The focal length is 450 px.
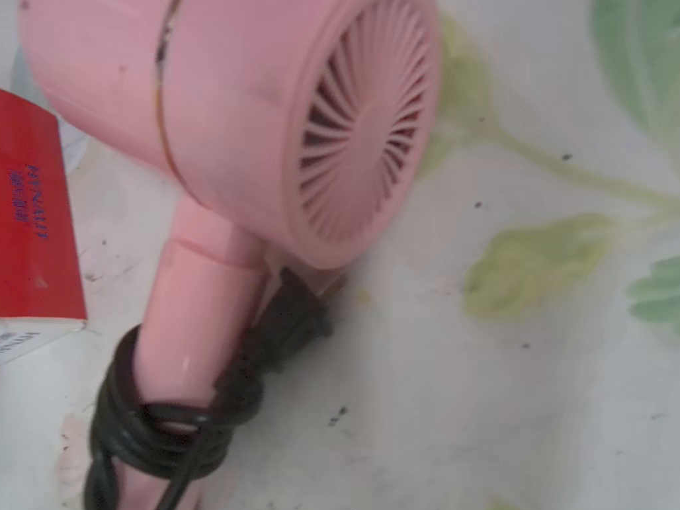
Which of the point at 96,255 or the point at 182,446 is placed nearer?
the point at 182,446

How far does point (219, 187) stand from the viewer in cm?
10.7

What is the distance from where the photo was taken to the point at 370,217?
12.5cm

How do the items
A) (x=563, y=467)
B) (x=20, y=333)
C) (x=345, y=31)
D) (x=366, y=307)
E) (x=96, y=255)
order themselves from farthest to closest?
(x=96, y=255) > (x=20, y=333) > (x=366, y=307) > (x=563, y=467) > (x=345, y=31)

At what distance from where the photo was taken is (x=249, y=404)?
0.417 ft

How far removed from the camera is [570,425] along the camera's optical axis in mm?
117

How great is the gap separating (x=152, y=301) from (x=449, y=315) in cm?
8.8

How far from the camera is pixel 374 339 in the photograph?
143mm

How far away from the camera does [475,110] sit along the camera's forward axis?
0.460 feet

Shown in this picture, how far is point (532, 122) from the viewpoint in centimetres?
13.3

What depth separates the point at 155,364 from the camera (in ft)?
0.404

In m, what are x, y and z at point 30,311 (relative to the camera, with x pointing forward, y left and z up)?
(0.182, 0.128, -0.022)

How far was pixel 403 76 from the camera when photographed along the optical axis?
0.116 meters

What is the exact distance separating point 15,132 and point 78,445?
0.135m

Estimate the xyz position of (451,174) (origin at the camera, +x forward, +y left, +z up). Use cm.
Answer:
(14.0, -3.4, 2.2)

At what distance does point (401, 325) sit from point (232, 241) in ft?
0.187

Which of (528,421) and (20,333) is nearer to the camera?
(528,421)

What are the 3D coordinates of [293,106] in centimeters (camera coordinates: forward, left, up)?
(9.2, 0.9, 2.7)

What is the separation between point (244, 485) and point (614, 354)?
5.00 inches

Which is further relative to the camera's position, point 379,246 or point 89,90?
point 379,246

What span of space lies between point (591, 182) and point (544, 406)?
0.193ft

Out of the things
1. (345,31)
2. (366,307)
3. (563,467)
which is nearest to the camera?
(345,31)
